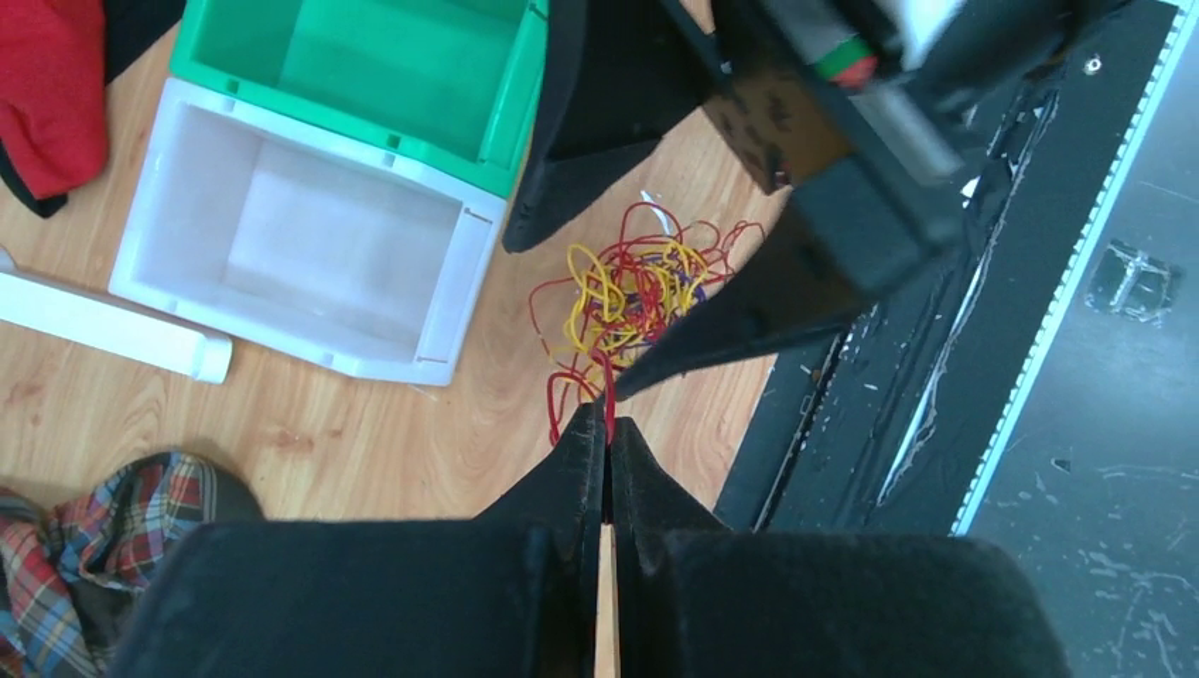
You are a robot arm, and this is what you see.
The real width of the white bin at (306, 243) is roughly 0.118 m.
The vector from the plaid cloth at (85, 558) to the white bin at (306, 243) has a length of 0.230 m.
